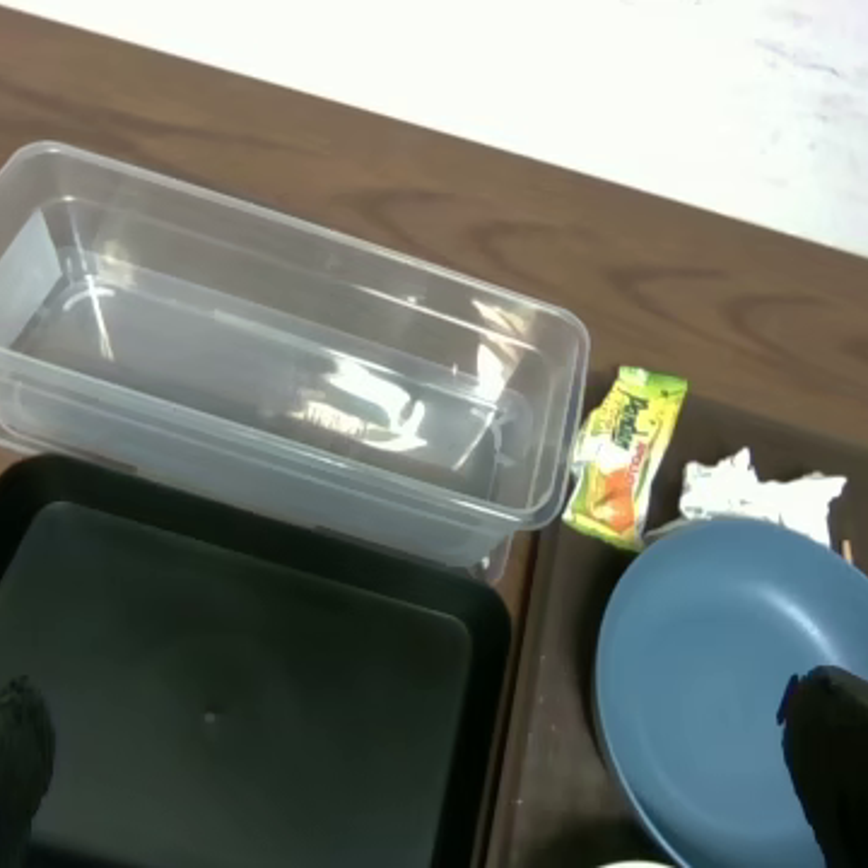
With pixel x increasing to the right, is the image centre's x minus the white tissue's x-coordinate negative or positive?
negative

Suppose the image is mirrored so that its top and bottom trade places. Is the black tray seen at column 266, row 664 then on the left or right side?
left

Which side of the black tray seen at column 266, row 664 do I nudge, left or right, so it ends up farther from the middle of the image?
right

Suppose the picture were reflected as in a mirror. Where would the white tissue sit relative to the gripper, right or left?
left

